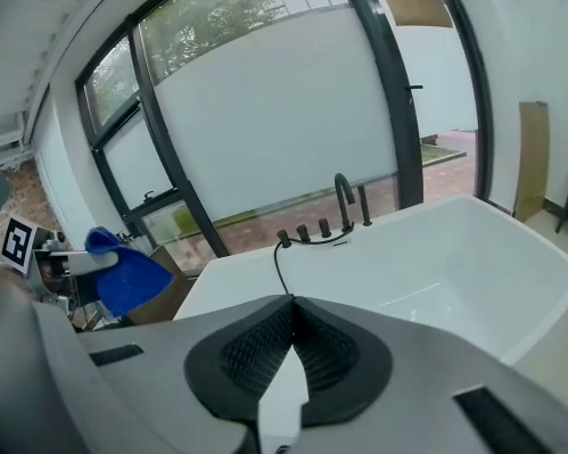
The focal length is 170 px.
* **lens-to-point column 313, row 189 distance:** 1145 millimeters
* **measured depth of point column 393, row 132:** 889 millimeters
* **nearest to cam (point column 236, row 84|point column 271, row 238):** point column 236, row 84
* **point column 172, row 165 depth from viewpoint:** 1109 millimeters
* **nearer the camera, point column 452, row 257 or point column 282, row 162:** point column 452, row 257
